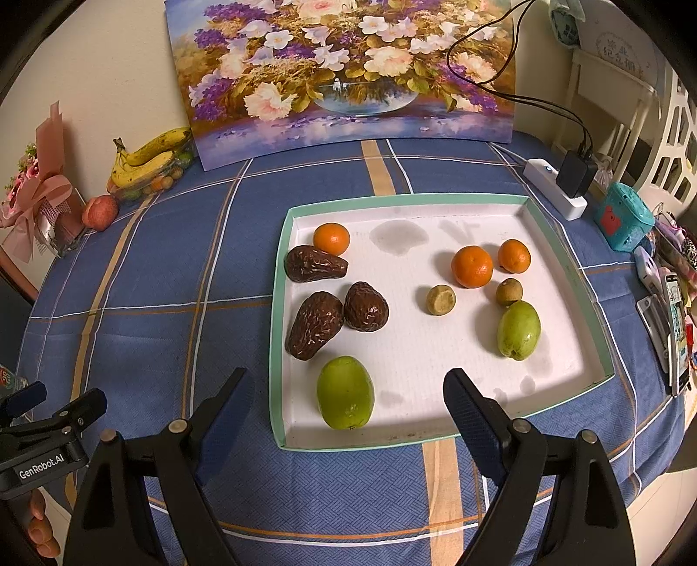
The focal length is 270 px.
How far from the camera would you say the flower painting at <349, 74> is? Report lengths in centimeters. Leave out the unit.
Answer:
31.3
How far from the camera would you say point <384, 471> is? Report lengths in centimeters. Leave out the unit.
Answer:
16.6
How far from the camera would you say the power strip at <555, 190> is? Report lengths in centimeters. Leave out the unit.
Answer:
28.5
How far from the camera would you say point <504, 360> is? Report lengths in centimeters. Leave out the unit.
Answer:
19.6
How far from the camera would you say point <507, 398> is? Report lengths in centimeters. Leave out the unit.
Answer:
18.0
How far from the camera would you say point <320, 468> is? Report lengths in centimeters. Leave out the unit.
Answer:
17.0
